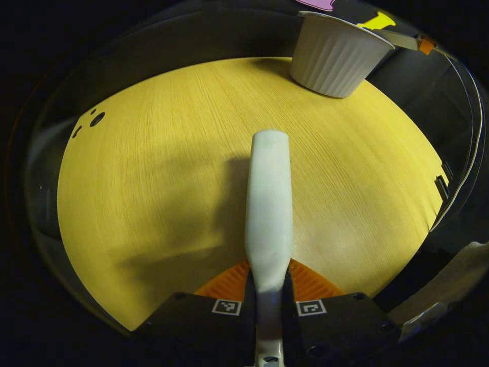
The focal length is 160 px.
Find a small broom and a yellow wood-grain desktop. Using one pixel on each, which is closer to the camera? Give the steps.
Small broom: at (268, 204), depth ≈ 10.7 cm
Yellow wood-grain desktop: at (155, 168), depth ≈ 17.1 cm
Depths: 10.7 < 17.1
Closer to the camera: small broom
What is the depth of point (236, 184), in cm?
18.7
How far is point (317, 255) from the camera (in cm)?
17.6
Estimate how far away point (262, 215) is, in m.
0.10
